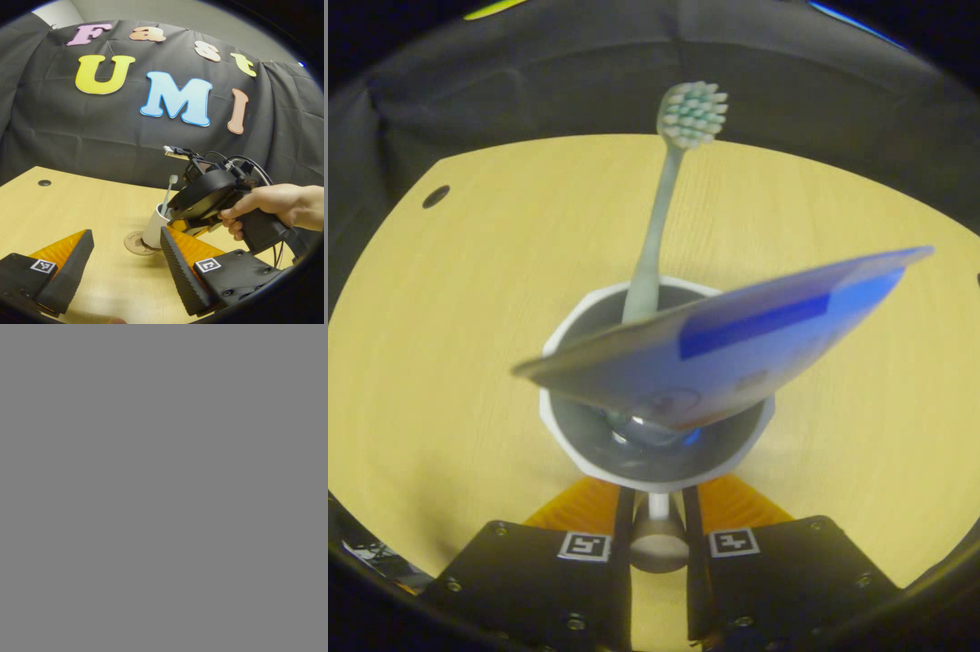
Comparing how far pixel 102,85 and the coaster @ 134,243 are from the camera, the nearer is the coaster @ 134,243.
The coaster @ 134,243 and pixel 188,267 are 0.330 meters apart.
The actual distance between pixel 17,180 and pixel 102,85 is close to 0.748 meters.
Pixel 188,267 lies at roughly 0.068 meters from the camera.
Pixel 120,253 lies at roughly 0.281 meters from the camera.
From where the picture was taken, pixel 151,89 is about 0.740 meters away.
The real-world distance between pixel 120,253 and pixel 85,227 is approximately 0.139 meters.
